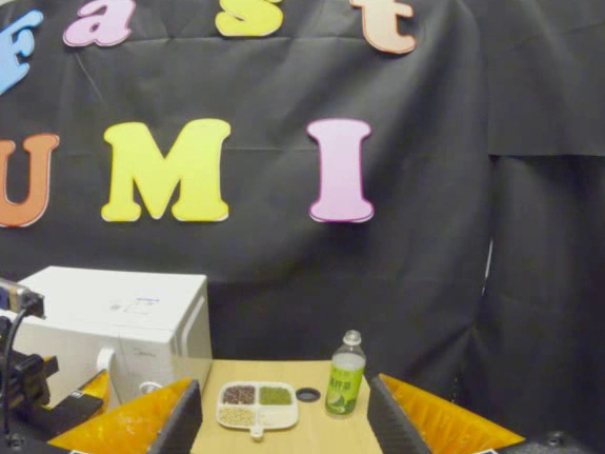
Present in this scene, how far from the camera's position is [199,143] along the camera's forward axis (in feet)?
2.695

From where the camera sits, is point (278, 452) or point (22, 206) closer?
point (278, 452)

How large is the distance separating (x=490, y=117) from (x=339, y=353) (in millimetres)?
810

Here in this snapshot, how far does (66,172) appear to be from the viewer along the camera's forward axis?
2.482 ft

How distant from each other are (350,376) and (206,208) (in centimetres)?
57.0

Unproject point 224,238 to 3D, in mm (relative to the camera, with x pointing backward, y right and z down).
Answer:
(-841, -196, 32)

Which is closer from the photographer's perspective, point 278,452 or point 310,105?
point 278,452

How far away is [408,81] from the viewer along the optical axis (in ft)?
2.614

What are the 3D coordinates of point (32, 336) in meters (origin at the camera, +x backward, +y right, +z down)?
(-0.394, -0.441, 0.195)

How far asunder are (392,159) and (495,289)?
484 mm

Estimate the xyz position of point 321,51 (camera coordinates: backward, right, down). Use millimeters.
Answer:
(-794, 62, -536)

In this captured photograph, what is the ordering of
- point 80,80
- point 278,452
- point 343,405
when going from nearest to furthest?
point 278,452, point 343,405, point 80,80

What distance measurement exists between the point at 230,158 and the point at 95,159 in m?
0.371

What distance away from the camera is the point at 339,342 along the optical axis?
0.875m

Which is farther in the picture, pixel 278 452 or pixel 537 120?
pixel 537 120

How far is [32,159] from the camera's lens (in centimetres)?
73.1

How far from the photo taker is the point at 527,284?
2.269 ft

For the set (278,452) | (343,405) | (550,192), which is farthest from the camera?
(550,192)

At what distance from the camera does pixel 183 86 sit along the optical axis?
0.792m

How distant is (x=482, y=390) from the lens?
77.6 centimetres

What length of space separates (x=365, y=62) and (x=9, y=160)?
42.61 inches

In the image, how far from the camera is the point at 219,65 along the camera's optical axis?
791 millimetres

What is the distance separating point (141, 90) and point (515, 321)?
1.200 meters
